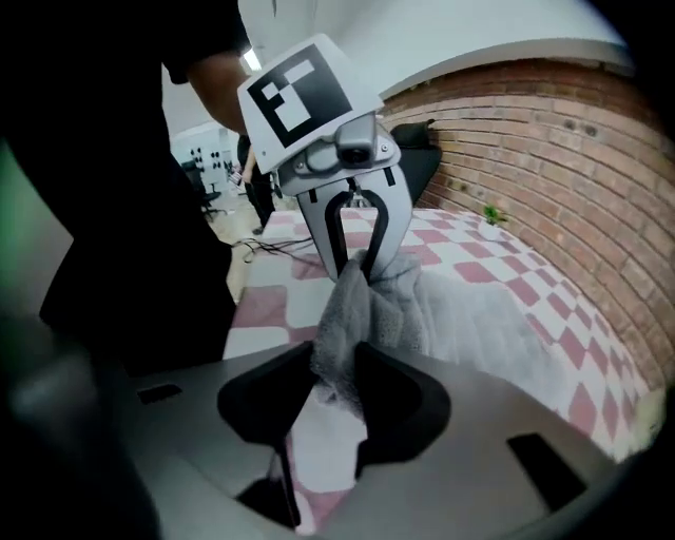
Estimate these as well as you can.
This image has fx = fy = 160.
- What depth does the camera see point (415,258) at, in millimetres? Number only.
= 162
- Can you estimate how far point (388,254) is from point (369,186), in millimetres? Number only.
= 61
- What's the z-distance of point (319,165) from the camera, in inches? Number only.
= 4.2
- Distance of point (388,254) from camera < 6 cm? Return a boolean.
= false
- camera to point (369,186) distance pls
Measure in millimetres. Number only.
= 117
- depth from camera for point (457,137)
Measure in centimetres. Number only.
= 53.3
